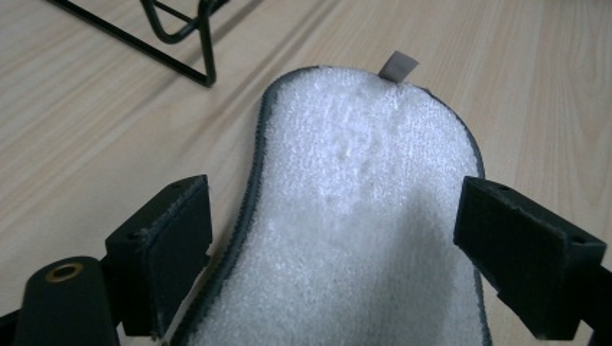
Operator: How wide should I open the fingers to get around the small white tag at column 399, row 67?
Robot: 14 mm
Operator: Distance from camera: which is greater, the insole at column 361, row 201 or the small white tag at column 399, row 67?
Robot: The small white tag
Operator: How far are the insole at column 361, row 201 and the small white tag at column 399, row 67 from each other?
Robot: 75 mm
